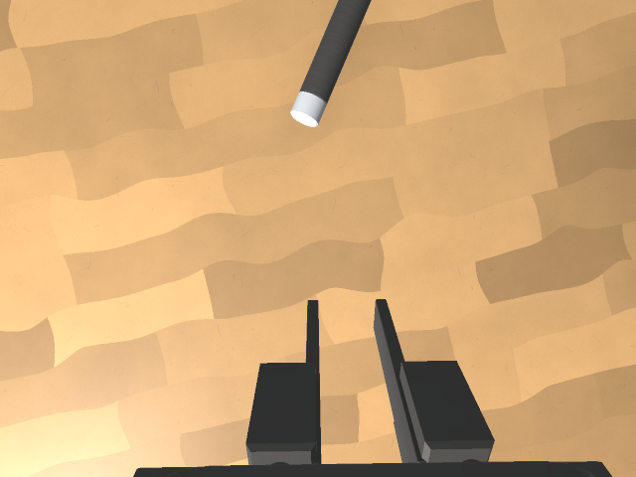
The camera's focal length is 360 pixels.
- Any idea how far the spot at (93,406) is from the marker @ (329,61)?
- 24.8 centimeters.
- Does the gap between the lens and the spot at (93,406) exceed 13 centimeters?
- Yes.
- The marker @ (329,61): less than 11 centimeters from camera?
- No.
- Distance of the spot at (314,99) from the lens?
- 20.3 centimeters.
- How far is the spot at (584,444) from me, looking through this camera?
- 22.8 centimeters.
- What distance separates the spot at (279,109) from the camera?
- 22.0 centimeters.
